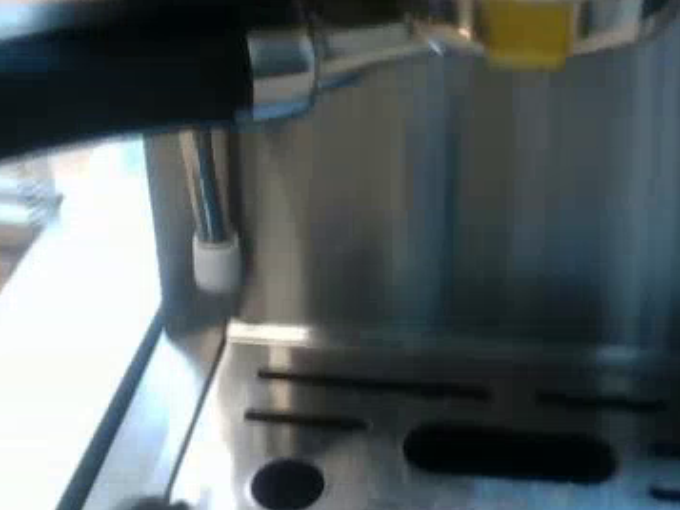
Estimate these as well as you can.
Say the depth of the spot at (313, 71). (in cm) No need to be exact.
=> Roughly 23 centimetres from the viewpoint.
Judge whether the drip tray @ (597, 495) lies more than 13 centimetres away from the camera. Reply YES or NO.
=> YES
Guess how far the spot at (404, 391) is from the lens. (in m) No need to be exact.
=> The depth is 0.32 metres.
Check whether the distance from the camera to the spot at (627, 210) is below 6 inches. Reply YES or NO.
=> NO
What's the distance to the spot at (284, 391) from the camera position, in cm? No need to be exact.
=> Roughly 33 centimetres from the viewpoint.
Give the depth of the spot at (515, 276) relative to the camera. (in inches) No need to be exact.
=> About 13 inches.
